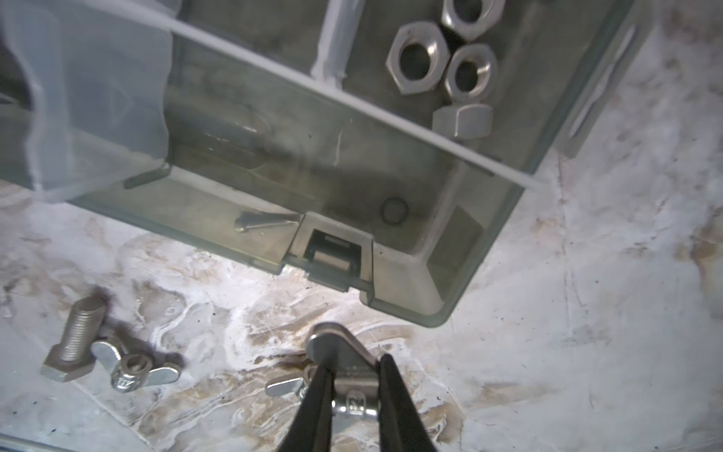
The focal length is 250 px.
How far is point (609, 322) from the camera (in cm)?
16.4
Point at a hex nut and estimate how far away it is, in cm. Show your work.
Pixel: (423, 33)
Opposite edges: (389, 71), (446, 44)
Size in the image = √((446 - 389)² + (71 - 44)²) = 63 px
Real size ≈ 2.5 cm
Distance = focal length × real size / size in the image = 250 × 2.5 / 63 = 9.9 cm
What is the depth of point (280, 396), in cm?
19.0
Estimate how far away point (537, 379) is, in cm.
18.2
